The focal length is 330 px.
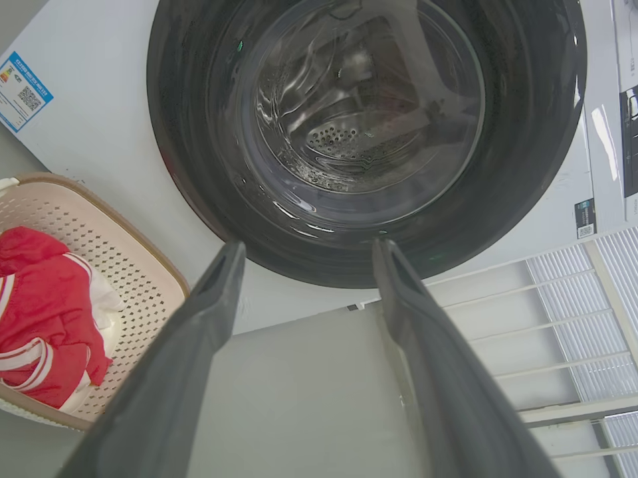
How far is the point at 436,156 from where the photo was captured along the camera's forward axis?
43.6cm

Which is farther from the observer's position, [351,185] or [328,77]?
[351,185]

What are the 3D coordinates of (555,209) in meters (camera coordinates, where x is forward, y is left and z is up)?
(0.451, -0.333, 0.042)

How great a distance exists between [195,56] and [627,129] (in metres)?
0.531

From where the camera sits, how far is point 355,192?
0.503m

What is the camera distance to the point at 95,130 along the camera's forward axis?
438 mm

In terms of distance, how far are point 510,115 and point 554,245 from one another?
238 millimetres

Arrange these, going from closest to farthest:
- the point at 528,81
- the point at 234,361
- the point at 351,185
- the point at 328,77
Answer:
the point at 528,81 → the point at 328,77 → the point at 351,185 → the point at 234,361

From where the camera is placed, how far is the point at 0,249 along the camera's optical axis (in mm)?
391

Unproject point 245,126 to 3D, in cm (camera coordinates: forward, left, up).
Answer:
(43.2, 10.0, 15.3)

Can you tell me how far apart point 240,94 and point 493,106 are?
304mm

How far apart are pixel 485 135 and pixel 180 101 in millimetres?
368

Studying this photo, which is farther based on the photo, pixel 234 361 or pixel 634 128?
pixel 234 361

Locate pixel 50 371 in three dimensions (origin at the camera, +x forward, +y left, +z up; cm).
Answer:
(35.7, 30.7, -15.2)

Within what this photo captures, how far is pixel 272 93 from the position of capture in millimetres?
420

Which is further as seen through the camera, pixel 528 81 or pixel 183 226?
pixel 183 226

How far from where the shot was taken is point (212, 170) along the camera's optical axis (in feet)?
1.418

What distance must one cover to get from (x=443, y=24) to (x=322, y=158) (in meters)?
0.223

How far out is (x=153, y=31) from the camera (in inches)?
12.98

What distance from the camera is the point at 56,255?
42.0 centimetres

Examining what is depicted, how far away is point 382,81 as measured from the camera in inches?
15.87

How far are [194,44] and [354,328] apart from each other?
1218mm

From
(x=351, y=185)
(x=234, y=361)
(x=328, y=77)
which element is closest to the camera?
(x=328, y=77)
